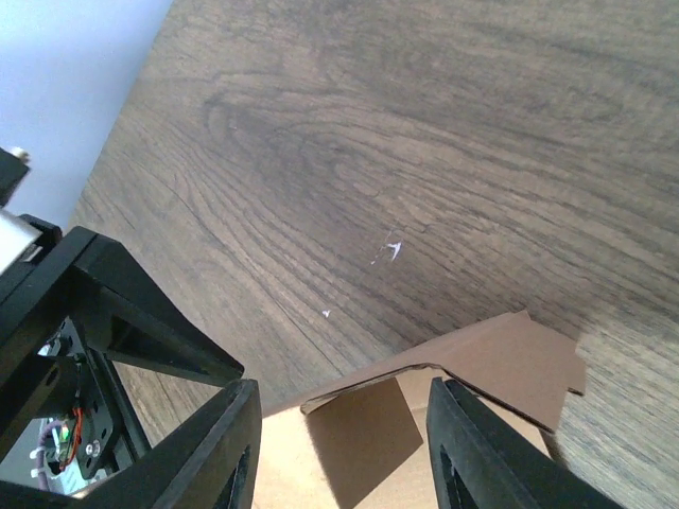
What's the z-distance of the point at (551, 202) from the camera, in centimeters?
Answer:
20.6
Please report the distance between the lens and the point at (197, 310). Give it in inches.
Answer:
14.3
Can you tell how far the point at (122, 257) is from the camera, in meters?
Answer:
0.160
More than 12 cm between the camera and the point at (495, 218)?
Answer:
Yes
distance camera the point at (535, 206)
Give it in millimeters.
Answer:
210
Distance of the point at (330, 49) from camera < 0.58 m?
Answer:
Yes
